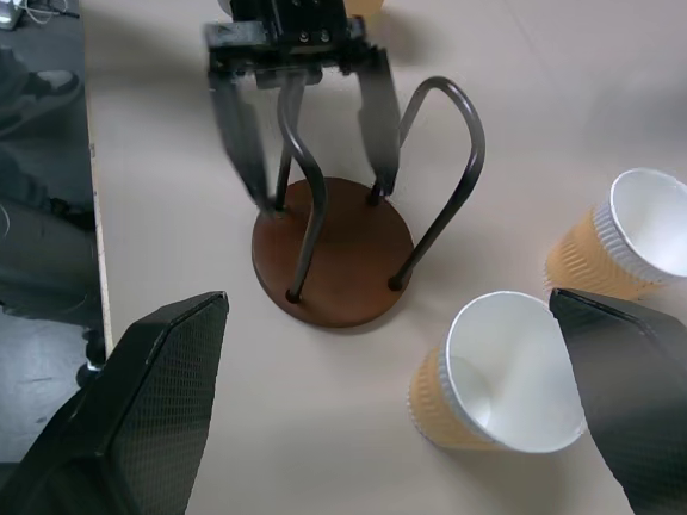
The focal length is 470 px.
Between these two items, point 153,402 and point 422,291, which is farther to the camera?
point 422,291

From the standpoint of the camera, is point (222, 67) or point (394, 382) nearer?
point (222, 67)

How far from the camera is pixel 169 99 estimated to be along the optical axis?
0.341 meters

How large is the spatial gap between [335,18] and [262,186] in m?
0.083

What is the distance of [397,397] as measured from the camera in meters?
0.282

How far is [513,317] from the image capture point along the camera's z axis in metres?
0.252

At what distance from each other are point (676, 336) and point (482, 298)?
0.166 metres

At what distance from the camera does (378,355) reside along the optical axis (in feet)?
0.953

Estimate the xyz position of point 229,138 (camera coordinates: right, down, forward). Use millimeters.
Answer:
(-52, -54, 215)

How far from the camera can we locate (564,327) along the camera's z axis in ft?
0.318

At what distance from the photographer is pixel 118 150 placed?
31.3cm

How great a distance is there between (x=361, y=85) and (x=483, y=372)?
191mm

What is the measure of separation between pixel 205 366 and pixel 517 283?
0.291m

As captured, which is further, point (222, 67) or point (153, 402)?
point (222, 67)

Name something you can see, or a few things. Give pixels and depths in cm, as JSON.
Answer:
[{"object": "reddish-brown disc", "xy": [328, 266], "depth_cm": 30.0}]

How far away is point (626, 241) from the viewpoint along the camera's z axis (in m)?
0.264

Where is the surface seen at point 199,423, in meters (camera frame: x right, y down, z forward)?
(-0.026, 0.030, 0.084)

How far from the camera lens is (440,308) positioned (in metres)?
0.315
